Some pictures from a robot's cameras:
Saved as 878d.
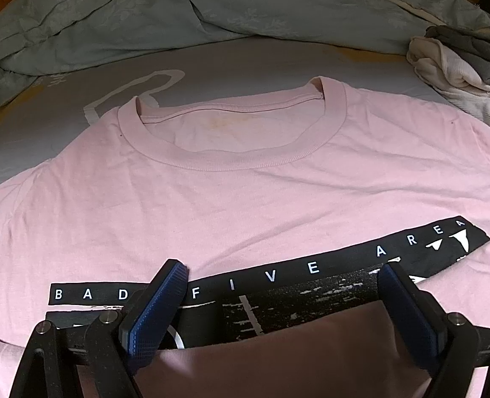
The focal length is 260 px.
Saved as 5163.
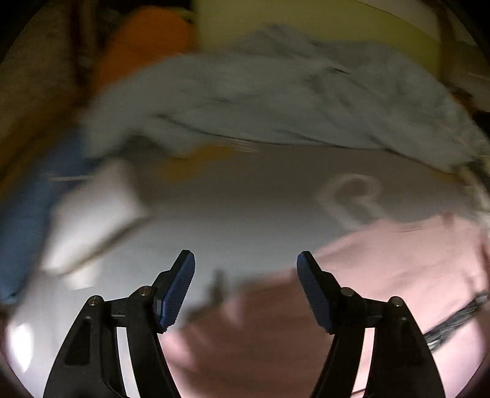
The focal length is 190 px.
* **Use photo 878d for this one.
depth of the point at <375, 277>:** 103 mm
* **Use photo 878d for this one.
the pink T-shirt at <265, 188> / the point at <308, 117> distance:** 78 mm
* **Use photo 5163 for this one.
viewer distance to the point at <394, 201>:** 223 mm
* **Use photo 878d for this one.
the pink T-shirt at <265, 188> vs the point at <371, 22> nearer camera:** the pink T-shirt at <265, 188>
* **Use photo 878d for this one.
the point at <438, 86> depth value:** 240 mm
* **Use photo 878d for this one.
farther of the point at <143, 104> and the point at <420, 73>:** the point at <420, 73>
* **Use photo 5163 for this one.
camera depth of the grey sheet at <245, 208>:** 227 mm
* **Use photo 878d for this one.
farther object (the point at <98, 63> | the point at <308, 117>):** the point at <98, 63>
